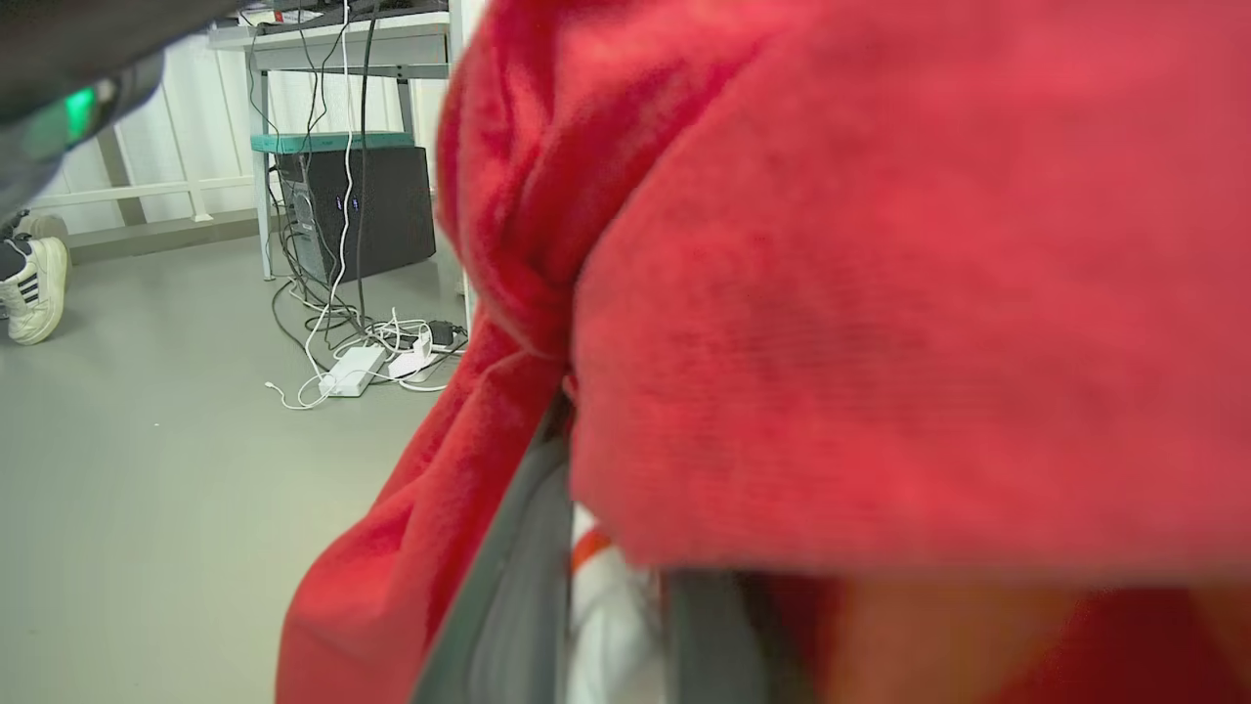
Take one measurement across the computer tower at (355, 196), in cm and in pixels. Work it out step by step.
Physical size ≈ 47.7 cm
Endpoints: (351, 152), (364, 276)
Apparent size = √((364 - 351)² + (276 - 152)²) = 125 px
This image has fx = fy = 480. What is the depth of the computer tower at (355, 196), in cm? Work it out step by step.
Distance = focal length × physical size / apparent size = 480 × 47.7 / 125 = 183.2 cm
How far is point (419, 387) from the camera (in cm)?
119.3
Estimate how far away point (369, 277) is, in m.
1.98
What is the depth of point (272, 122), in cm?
158.3
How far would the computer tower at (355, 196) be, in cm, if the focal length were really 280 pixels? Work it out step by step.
Distance = focal length × physical size / apparent size = 280 × 47.7 / 125 = 106.8 cm
